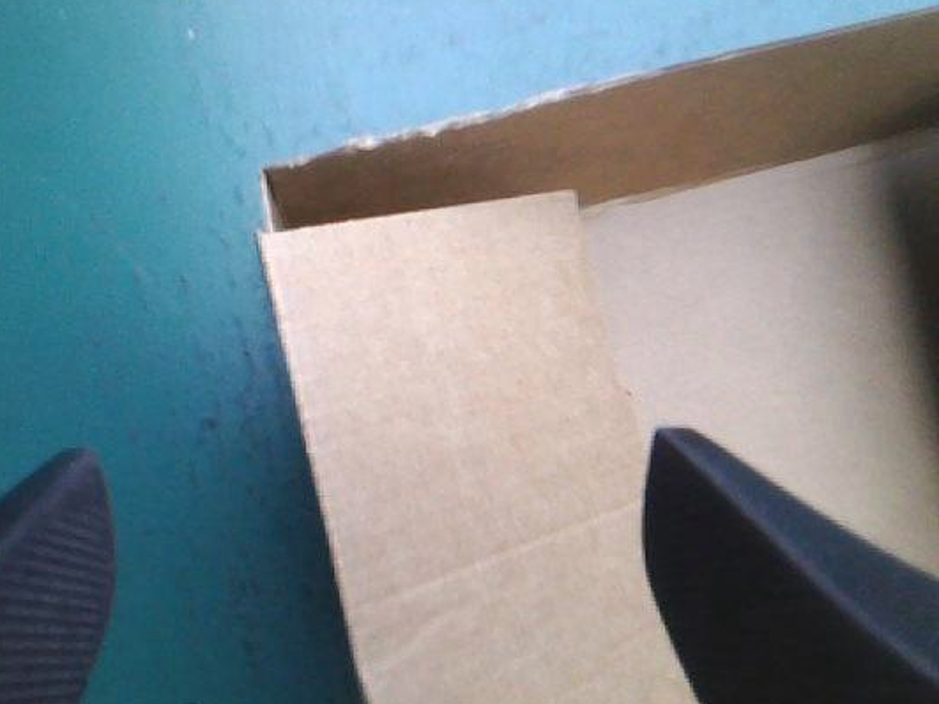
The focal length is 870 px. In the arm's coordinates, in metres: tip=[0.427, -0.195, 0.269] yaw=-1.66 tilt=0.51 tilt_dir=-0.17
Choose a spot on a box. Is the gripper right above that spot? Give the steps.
Box: at (462, 405)
Going straight down, the gripper lands at: (359, 461)
Offset right in the image ≈ 0.028 m
Offset up in the image ≈ 0.013 m
Image right, in the arm's axes = (cos(yaw), sin(yaw)) = (cos(-1.66), sin(-1.66)) = (-0.089, -0.996)
Image up, in the arm's axes = (-sin(yaw), cos(yaw)) = (0.996, -0.089)
Move = offset right × image right + offset up × image up = 0.028 × (-0.089, -0.996) + 0.013 × (0.996, -0.089) = (0.010, -0.029) m
Goal = tip + move = (0.427, -0.195) + (0.010, -0.029) = (0.437, -0.224) m
Distance to move = √(0.010² + (-0.029)²) = 0.031 m
Lined up (within 0.02 m)? 0.031 ≥ 0.02, so no
